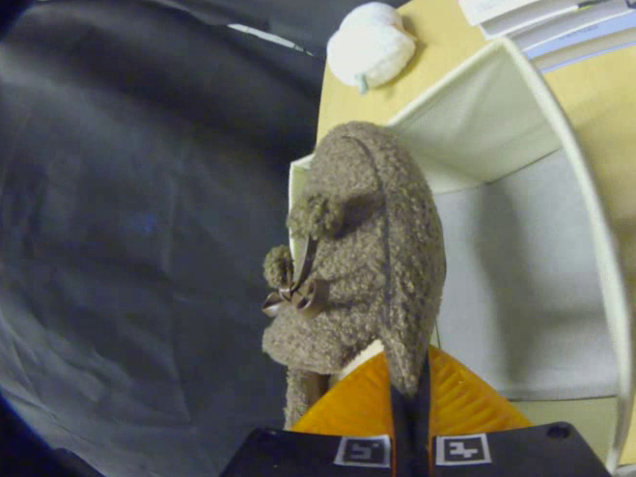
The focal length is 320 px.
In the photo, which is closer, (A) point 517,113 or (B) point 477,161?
(A) point 517,113

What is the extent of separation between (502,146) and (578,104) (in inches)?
4.79

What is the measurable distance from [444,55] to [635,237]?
371 millimetres

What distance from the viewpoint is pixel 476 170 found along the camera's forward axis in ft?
0.797

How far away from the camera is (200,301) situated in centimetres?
58.0

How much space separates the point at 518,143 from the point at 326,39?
2.468 ft

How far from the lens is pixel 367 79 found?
0.417 meters

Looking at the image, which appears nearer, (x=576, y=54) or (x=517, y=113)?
(x=517, y=113)

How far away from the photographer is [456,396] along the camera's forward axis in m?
0.089

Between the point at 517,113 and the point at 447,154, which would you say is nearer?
the point at 517,113

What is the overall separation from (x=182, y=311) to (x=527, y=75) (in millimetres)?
634

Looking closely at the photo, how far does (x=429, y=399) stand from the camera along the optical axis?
0.091 metres

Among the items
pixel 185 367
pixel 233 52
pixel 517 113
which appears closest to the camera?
pixel 517 113

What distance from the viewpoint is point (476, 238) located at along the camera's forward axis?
276 mm

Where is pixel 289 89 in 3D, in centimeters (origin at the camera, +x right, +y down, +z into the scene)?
(-10.0, -42.8, 72.9)

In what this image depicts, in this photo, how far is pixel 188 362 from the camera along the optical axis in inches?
21.70

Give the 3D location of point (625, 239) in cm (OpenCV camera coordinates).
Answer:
(23.8, 0.4, 16.2)

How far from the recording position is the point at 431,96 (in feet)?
0.495

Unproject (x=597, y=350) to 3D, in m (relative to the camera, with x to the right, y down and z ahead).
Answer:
(0.211, 0.110, 0.162)

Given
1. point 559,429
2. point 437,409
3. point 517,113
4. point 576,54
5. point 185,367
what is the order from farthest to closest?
point 185,367
point 576,54
point 517,113
point 437,409
point 559,429

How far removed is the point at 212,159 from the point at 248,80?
250 millimetres

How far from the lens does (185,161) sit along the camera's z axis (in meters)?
0.588

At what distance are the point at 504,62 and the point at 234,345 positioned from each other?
646mm
